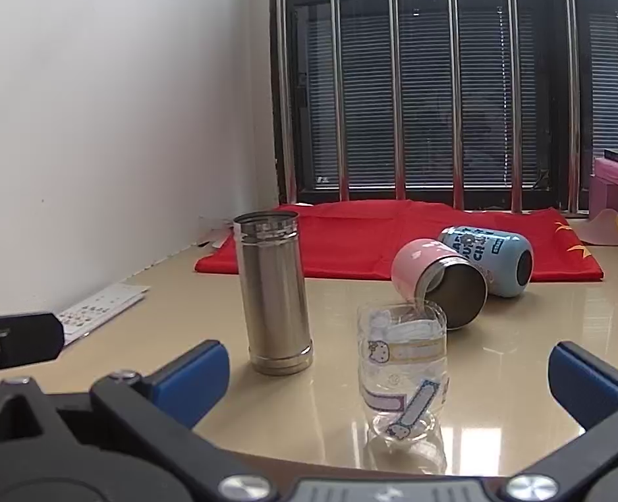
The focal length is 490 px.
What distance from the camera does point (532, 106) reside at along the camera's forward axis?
1.019m

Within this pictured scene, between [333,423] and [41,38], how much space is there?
641 millimetres

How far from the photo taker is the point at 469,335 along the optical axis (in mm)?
513

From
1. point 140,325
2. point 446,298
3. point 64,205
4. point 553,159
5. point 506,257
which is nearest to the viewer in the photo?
point 446,298

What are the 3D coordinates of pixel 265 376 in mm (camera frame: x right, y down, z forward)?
(-45, 124, 476)

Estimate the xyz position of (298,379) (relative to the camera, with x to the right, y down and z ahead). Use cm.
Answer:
(-1.3, 12.4, 46.5)

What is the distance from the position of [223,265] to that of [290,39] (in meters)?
0.624

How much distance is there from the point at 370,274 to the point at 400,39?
59.8 cm

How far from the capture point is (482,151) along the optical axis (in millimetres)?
1083

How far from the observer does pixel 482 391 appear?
0.405 m

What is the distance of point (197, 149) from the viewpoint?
1039mm

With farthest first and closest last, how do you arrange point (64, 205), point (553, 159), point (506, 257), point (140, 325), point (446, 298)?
point (553, 159)
point (64, 205)
point (140, 325)
point (506, 257)
point (446, 298)

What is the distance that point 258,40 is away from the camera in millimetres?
1209

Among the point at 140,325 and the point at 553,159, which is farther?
the point at 553,159

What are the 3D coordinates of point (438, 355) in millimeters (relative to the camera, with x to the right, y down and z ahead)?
(88, 73, 327)

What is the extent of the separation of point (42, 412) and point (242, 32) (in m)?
1.263

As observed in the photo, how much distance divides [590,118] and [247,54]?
2.886ft

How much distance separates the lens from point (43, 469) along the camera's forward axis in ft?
0.192

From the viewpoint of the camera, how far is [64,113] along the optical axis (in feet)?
2.166

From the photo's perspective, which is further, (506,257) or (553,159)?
(553,159)

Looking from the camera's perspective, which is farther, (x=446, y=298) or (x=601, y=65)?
(x=601, y=65)

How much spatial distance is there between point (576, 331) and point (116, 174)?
73.6 centimetres

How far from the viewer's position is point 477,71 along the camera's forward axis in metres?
1.030
